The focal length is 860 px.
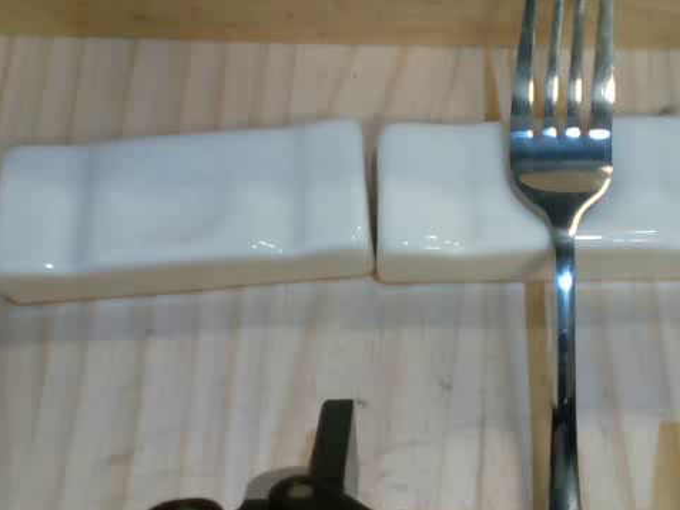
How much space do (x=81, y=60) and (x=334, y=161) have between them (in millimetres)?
96

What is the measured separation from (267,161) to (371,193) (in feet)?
0.10

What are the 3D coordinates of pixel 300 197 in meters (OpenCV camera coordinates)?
(-0.011, -0.016, 0.238)

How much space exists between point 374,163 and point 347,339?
5.2 centimetres

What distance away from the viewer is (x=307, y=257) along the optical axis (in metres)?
0.24

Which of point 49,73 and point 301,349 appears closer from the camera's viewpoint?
point 301,349

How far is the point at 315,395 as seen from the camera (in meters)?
0.24

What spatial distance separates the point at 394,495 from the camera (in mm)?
229

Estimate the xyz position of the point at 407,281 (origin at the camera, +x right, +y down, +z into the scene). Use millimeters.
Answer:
(19, 8, 244)

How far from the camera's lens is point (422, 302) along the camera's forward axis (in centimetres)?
24.4

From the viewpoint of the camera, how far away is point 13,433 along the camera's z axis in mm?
246

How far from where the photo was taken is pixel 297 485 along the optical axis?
129 millimetres

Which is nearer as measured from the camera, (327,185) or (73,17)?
(327,185)

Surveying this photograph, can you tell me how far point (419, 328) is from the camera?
24.2 centimetres

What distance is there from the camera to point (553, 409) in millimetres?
224

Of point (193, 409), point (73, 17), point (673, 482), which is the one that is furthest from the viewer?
point (73, 17)

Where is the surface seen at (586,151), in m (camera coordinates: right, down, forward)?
(0.065, -0.027, 0.225)

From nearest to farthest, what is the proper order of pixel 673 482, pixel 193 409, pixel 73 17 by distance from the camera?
pixel 673 482
pixel 193 409
pixel 73 17

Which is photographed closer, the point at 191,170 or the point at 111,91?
the point at 191,170

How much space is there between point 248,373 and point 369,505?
0.05 m

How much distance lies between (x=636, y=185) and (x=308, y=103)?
0.10 m

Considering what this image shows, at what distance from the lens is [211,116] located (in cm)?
27.0

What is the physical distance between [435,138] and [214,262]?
2.77 inches
